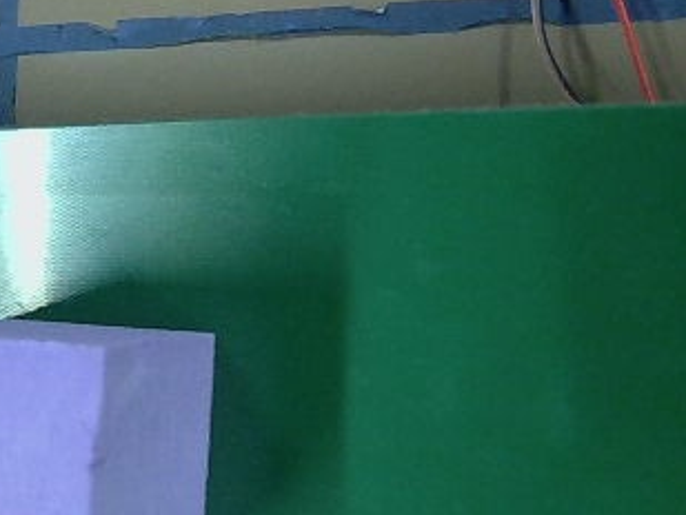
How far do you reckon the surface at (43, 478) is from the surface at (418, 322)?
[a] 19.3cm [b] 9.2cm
[b] 9.2cm

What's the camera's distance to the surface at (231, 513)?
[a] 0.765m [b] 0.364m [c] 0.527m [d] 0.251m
[d] 0.251m

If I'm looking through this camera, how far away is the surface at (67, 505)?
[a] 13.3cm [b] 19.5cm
[b] 19.5cm

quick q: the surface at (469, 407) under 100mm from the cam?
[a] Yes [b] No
[b] No

